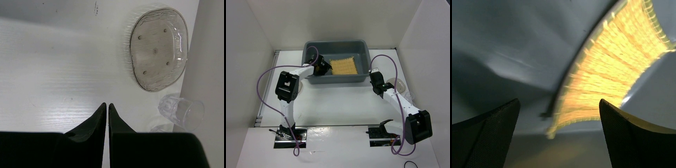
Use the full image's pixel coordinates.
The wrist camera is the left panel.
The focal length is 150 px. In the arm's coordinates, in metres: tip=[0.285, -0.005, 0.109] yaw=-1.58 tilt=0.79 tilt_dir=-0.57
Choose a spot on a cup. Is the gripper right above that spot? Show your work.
Cup: pixel (181, 108)
Spot straight below the gripper: (78, 86)
Error right in the image ≈ 0.185 m
Error up in the image ≈ -0.055 m
Image right, in the arm's axes = (cos(yaw), sin(yaw)) = (cos(-1.58), sin(-1.58)) = (-0.009, -1.000)
Image up, in the arm's axes = (-sin(yaw), cos(yaw)) = (1.000, -0.009)
Move = error right × image right + error up × image up = 0.185 × (-0.009, -1.000) + (-0.055) × (1.000, -0.009) = (-0.057, -0.185) m
New position = tip + move = (0.285, -0.005) + (-0.057, -0.185) = (0.228, -0.190) m
Distance to move = √((-0.057)² + (-0.185)²) = 0.194 m
Lined up (within 0.02 m)? 0.194 ≥ 0.02, so no
